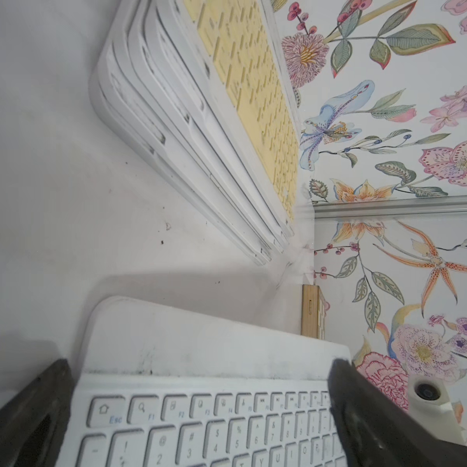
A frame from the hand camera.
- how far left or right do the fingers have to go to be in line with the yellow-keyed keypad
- Should be 1.4 cm to the right.
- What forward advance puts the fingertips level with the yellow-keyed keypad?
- About 11.5 cm.
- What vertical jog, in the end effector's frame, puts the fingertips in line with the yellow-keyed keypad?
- Go 11.8 cm up.
